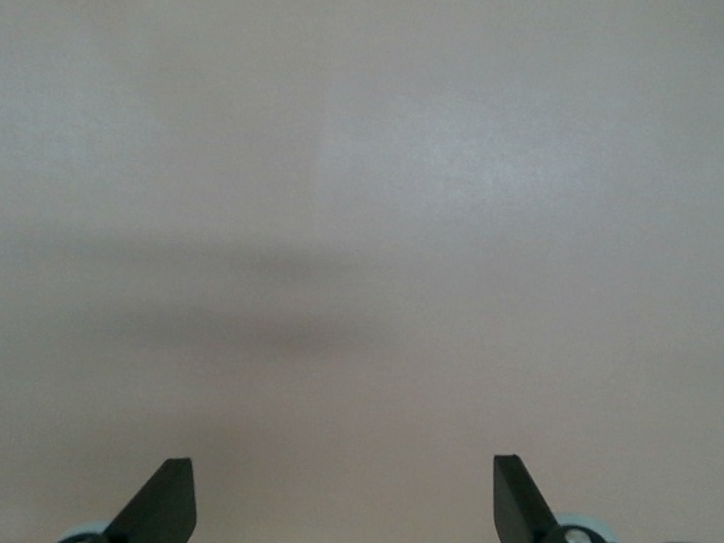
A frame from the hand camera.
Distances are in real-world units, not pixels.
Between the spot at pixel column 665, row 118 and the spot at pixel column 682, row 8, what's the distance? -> Straight line: 121 millimeters.
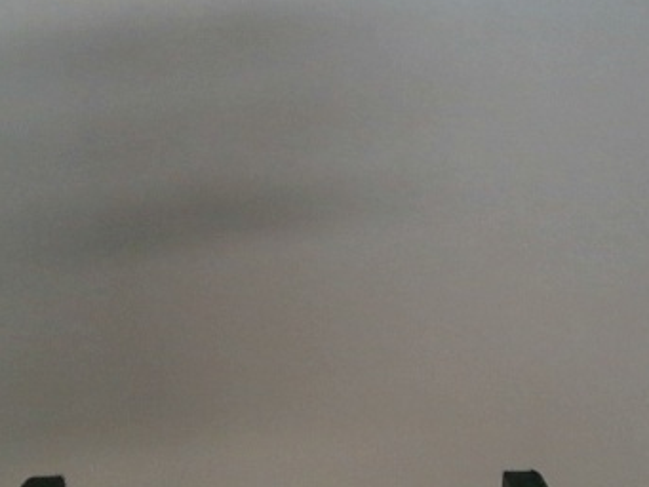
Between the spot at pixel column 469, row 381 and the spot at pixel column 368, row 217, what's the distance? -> Straight line: 152 millimeters.
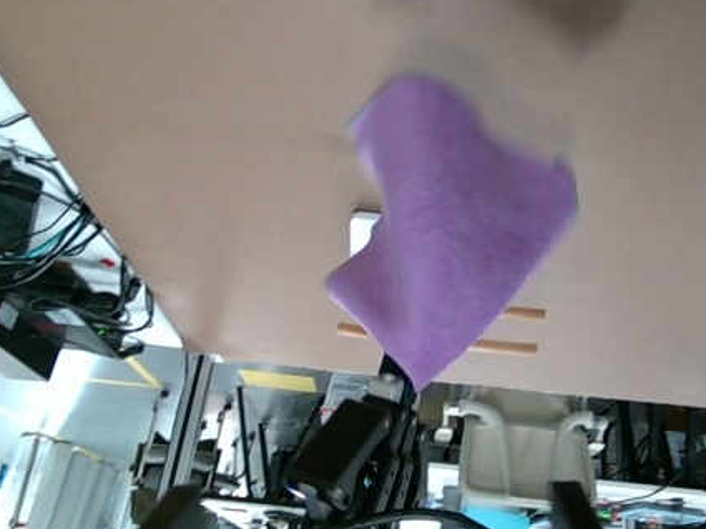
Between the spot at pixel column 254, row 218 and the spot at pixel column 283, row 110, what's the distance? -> Straight line: 211 millimeters.
